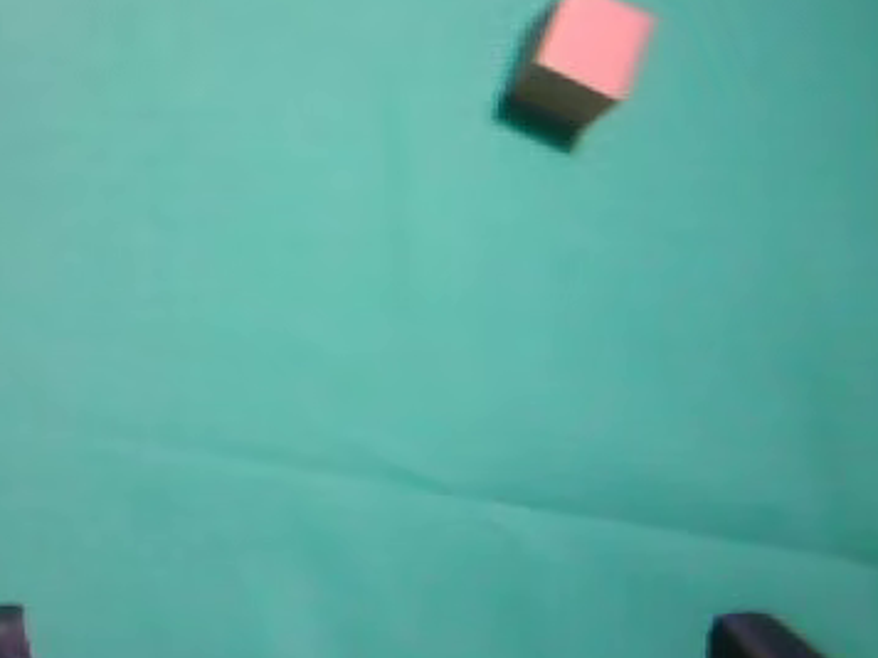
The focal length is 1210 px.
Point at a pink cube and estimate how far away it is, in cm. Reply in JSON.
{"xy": [578, 70], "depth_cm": 37.8}
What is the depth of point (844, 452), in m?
0.41
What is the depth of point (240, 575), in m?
0.35
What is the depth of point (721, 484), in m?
0.40
